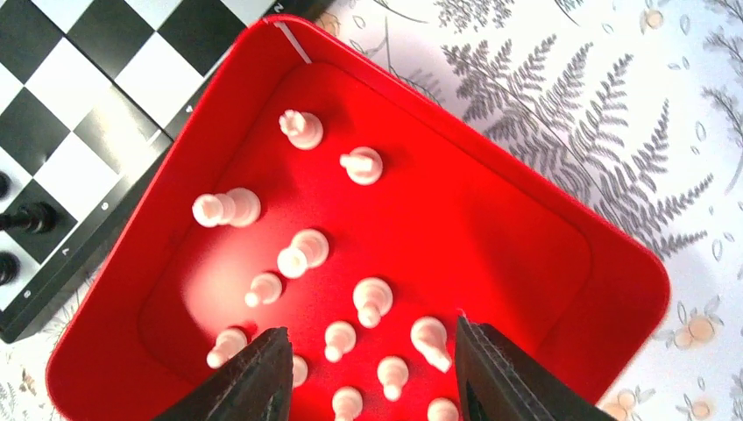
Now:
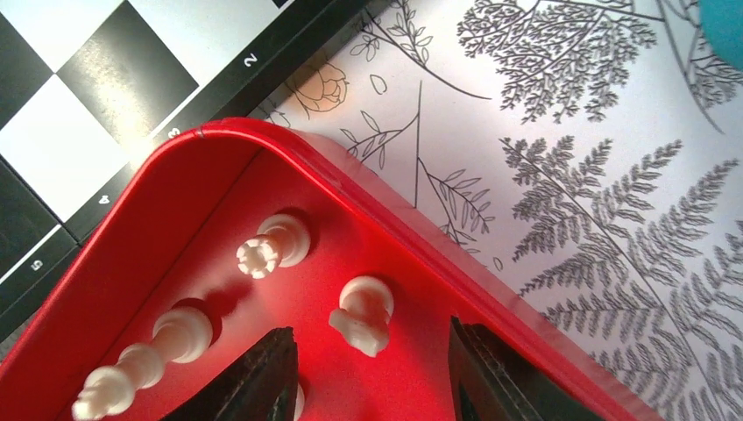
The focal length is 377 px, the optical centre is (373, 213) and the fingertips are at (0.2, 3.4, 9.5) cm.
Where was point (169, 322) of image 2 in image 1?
[234, 195]
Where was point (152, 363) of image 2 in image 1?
[231, 206]
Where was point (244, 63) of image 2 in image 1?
[275, 10]
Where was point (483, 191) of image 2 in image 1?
[434, 82]
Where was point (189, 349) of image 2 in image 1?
[247, 213]
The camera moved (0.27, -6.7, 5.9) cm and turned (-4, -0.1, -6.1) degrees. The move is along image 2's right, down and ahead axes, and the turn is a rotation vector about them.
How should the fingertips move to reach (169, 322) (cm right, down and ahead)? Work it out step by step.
Match in image 1: (234, 195)
Lens distortion: small
With the camera's turn undone = (234, 195) rotated by (4, 0.1, 6.1) degrees = (238, 154)
Disparity in y = 154 - 322 = -168 px
Pixels from centre = 154 - 213 = -59 px
Depth = (focal length · move down - pixels from centre · move ahead) / disparity = (377 · (-6.7) - (-59) · 5.9) / (-168) = (-2525.9 - (-348.1)) / (-168) = -2177.8 / (-168) = 13.0 cm
Right of the camera = (x - centre x) · depth / focal length = (169 - 373) · 13.0 / 377 = -7.0 cm
Down from the camera = (y - centre y) · depth / focal length = (322 - 213) · 13.0 / 377 = 3.8 cm
Offset = (right, down, depth) - fingertips = (-7.0, 3.8, 13.0) - (0.2, 3.4, 9.5) = (-7.2, 0.4, 3.5) cm
Is that point where the fingertips would close? no
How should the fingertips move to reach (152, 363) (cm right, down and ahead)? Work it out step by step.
Match in image 1: (231, 206)
Lens distortion: small
With the camera's turn undone = (231, 206) rotated by (4, 0.1, 6.1) degrees = (234, 165)
Disparity in y = 165 - 363 = -198 px
Pixels from centre = 165 - 213 = -48 px
Depth = (focal length · move down - pixels from centre · move ahead) / disparity = (377 · (-6.7) - (-48) · 5.9) / (-198) = (-2525.9 - (-283.2)) / (-198) = -2242.7 / (-198) = 11.3 cm
Right of the camera = (x - centre x) · depth / focal length = (152 - 373) · 11.3 / 377 = -6.6 cm
Down from the camera = (y - centre y) · depth / focal length = (363 - 213) · 11.3 / 377 = 4.5 cm
Offset = (right, down, depth) - fingertips = (-6.6, 4.5, 11.3) - (0.2, 3.4, 9.5) = (-6.8, 1.1, 1.8) cm
Is that point where the fingertips would close? no
